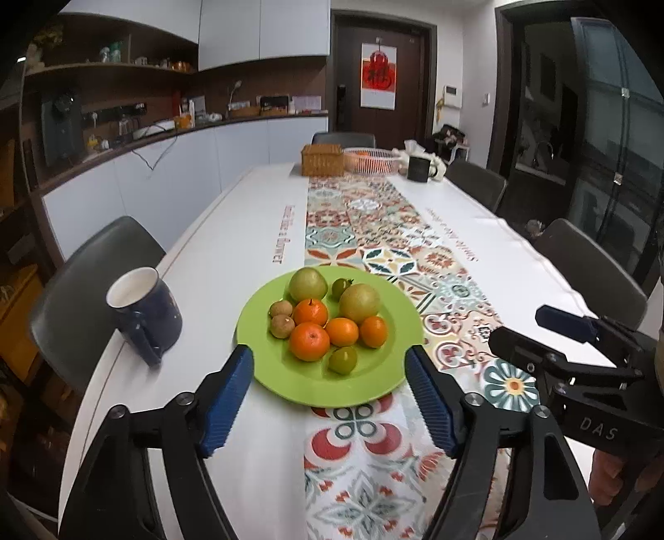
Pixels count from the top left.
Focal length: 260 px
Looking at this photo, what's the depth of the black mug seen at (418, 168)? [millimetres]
It's roughly 861 mm from the lens.

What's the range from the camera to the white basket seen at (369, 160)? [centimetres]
Estimated at 88.2 cm.

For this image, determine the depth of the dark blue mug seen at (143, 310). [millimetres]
The dark blue mug seen at (143, 310) sits about 226 mm away.

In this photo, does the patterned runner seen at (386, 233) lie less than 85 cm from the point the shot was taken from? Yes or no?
yes

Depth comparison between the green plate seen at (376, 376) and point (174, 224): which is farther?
Point (174, 224) lies farther out.

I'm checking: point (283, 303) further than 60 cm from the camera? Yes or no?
no

